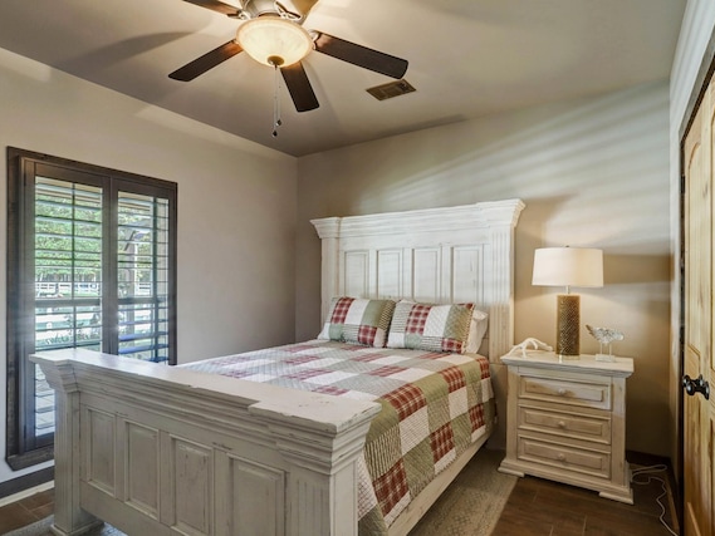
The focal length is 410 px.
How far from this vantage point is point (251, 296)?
13.0 feet

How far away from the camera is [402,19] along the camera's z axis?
6.99 feet

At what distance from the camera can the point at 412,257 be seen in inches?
139

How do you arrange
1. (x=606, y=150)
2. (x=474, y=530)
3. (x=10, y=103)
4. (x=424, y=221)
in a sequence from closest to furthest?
(x=474, y=530) < (x=10, y=103) < (x=606, y=150) < (x=424, y=221)

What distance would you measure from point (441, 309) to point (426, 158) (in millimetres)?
1408

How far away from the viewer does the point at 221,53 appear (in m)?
1.90

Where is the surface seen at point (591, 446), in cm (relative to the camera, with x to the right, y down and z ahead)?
(135, 103, 239)

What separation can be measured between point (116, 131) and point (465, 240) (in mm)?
2716

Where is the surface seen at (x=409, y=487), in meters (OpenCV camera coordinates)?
(0.21, 0.91, 1.72)

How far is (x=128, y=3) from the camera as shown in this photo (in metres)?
2.01

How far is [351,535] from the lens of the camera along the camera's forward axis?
112cm

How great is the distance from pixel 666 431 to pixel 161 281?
3693 mm

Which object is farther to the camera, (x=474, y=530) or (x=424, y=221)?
(x=424, y=221)

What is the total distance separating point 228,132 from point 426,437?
309cm

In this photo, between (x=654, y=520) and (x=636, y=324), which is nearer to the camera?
(x=654, y=520)

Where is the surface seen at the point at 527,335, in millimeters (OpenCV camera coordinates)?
(1287, 515, 3129)

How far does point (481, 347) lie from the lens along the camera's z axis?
317 cm

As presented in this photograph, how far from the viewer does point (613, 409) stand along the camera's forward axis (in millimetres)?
2337

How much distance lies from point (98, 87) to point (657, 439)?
4.45 metres

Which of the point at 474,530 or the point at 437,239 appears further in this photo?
the point at 437,239

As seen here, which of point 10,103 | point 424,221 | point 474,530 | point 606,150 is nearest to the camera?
point 474,530

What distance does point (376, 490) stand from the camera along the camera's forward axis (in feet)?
4.98

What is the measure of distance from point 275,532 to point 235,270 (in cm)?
284
